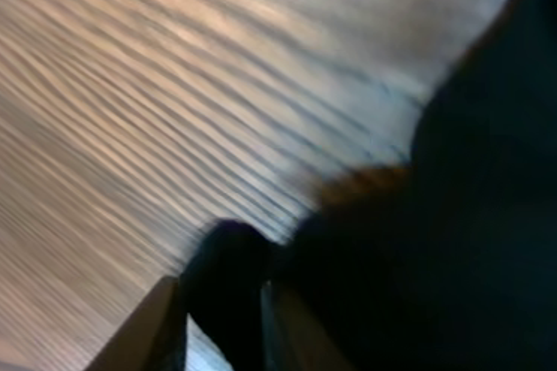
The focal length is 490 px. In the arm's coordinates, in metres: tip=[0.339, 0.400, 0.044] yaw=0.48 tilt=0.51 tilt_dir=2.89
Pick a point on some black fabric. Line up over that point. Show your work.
Black fabric: at (511, 286)
Spot straight below the gripper: (291, 228)
Error right in the picture ≈ 0.055 m
Error up in the picture ≈ -0.004 m
Picture right, in the arm's axes = (cos(yaw), sin(yaw)) = (cos(0.48), sin(0.48)) = (0.887, 0.462)
Picture up, in the arm's axes = (-sin(yaw), cos(yaw)) = (-0.462, 0.887)
Move = error right · picture right + error up · picture up = 0.055 · (0.887, 0.462) + (-0.004) · (-0.462, 0.887) = (0.051, 0.022) m
Goal = tip + move = (0.339, 0.400) + (0.051, 0.022) = (0.390, 0.422) m
Length of the move = √(0.051² + 0.022²) = 0.056 m
Already lined up (within 0.02 m)? 0.056 ≥ 0.02, so no
